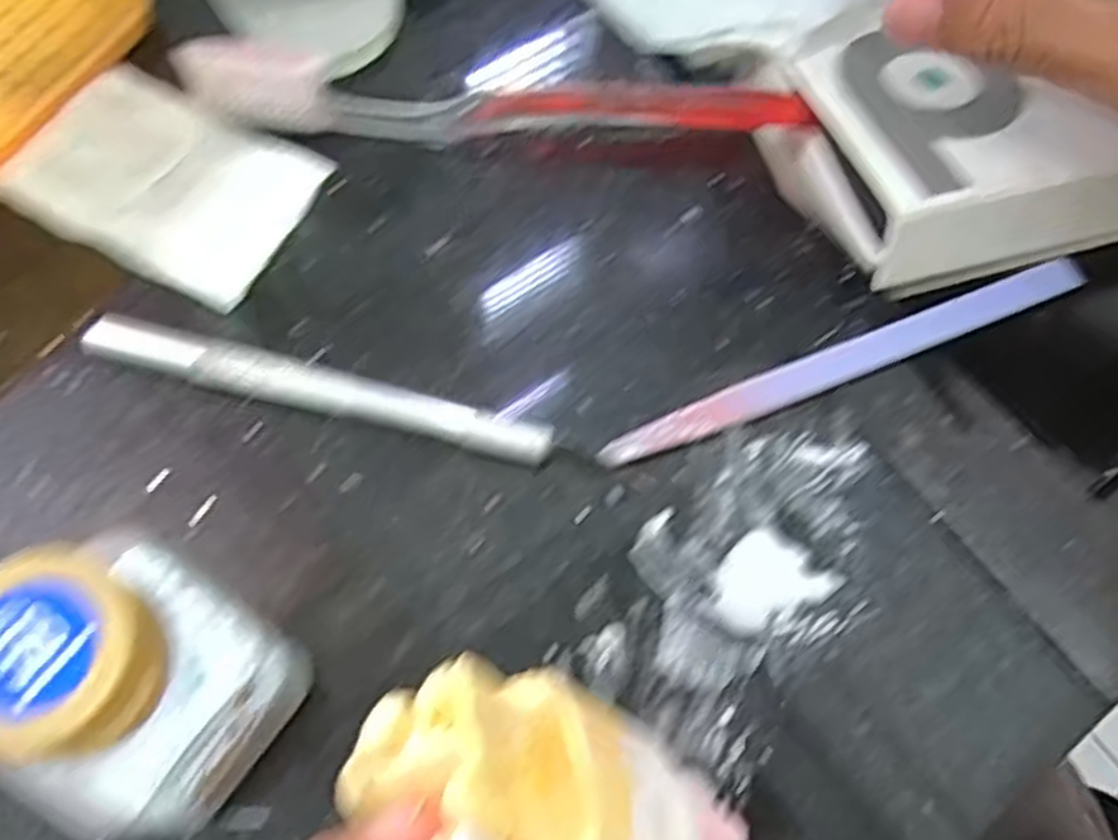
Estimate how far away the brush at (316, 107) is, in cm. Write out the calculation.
Edge pixels: (172, 58), (816, 123)
Physical size across the view: about 17.9 cm
Size in the image = sqrt((816 - 172)^2 + (123 - 58)^2) = 647 px
Focal length: about 910 px
Depth = focal length * physical size / size in the image = 910 * 17.9 / 647 = 25.2 cm
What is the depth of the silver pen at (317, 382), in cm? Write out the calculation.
Edge pixels: (83, 331), (554, 448)
Physical size across the view: about 11.9 cm
Size in the image = sqrt((554 - 83)^2 + (448 - 331)^2) = 485 px
Depth = focal length * physical size / size in the image = 910 * 11.9 / 485 = 22.3 cm
